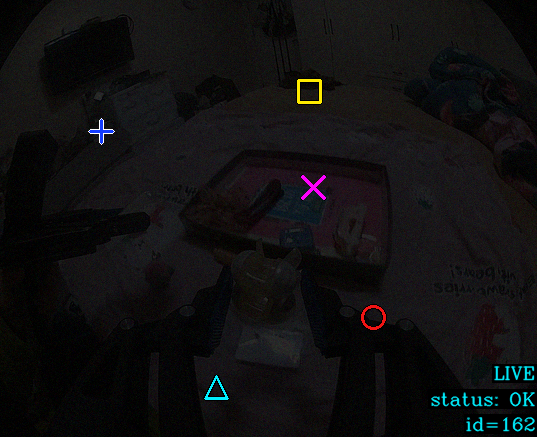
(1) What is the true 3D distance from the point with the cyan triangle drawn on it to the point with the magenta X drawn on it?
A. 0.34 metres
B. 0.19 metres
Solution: A.
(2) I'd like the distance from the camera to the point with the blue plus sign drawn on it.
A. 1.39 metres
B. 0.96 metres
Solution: B.
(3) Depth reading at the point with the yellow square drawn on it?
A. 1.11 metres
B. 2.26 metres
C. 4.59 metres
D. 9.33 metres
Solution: A.
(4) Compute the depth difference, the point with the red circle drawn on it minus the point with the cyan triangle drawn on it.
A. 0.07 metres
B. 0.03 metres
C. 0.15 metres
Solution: B.
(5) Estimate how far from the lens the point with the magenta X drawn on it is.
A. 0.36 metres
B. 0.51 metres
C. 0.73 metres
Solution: A.
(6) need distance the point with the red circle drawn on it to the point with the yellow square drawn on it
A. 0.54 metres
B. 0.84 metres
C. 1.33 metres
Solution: C.
